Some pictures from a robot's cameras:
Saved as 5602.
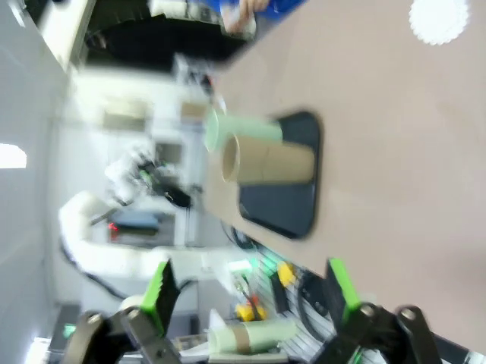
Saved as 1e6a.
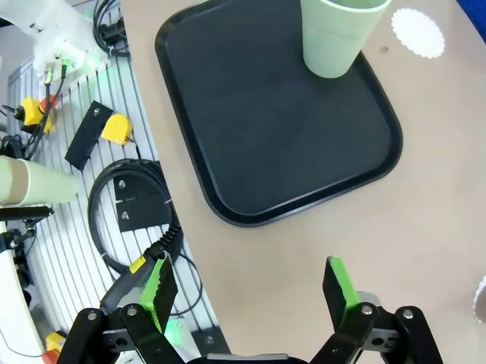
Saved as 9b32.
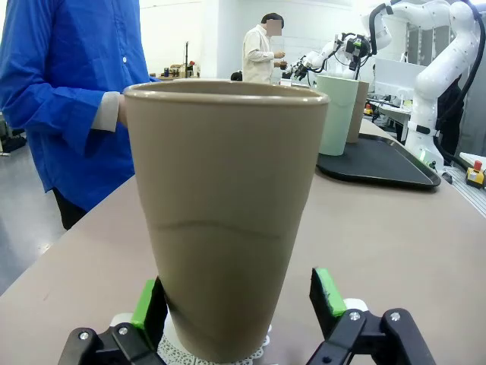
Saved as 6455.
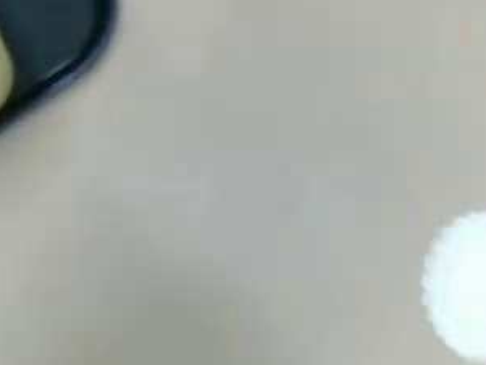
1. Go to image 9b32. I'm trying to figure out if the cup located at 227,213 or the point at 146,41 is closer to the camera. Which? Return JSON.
{"estimate": "cup located at 227,213"}
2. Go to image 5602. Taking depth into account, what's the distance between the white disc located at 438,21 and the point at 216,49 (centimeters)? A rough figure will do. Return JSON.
{"estimate_cm": 229}
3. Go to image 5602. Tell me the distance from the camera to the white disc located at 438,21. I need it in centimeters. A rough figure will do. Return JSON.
{"estimate_cm": 24}
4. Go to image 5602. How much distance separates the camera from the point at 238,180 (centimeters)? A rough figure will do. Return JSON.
{"estimate_cm": 44}
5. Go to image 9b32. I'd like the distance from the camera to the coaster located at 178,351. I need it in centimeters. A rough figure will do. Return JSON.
{"estimate_cm": 16}
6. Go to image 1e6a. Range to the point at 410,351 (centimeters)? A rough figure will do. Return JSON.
{"estimate_cm": 7}
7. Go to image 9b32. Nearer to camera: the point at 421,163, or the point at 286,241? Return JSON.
{"estimate": "point at 286,241"}
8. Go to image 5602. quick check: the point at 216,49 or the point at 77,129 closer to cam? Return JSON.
{"estimate": "point at 216,49"}
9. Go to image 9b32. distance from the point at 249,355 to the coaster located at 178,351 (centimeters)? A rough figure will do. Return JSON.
{"estimate_cm": 5}
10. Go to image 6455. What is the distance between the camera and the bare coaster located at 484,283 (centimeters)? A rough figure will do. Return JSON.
{"estimate_cm": 38}
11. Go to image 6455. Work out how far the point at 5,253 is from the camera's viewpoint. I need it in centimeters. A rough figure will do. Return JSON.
{"estimate_cm": 33}
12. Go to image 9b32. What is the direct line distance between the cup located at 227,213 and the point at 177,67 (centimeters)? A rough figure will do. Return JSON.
{"estimate_cm": 461}
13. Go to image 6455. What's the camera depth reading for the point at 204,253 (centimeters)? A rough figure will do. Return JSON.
{"estimate_cm": 35}
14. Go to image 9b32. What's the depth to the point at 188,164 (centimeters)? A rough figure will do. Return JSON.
{"estimate_cm": 8}
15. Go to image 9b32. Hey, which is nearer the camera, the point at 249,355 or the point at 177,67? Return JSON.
{"estimate": "point at 249,355"}
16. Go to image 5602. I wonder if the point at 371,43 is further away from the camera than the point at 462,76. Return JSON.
{"estimate": true}
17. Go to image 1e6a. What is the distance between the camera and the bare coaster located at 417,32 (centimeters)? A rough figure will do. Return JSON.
{"estimate_cm": 32}
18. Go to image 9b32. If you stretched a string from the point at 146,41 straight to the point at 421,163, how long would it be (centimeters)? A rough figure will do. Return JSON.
{"estimate_cm": 512}
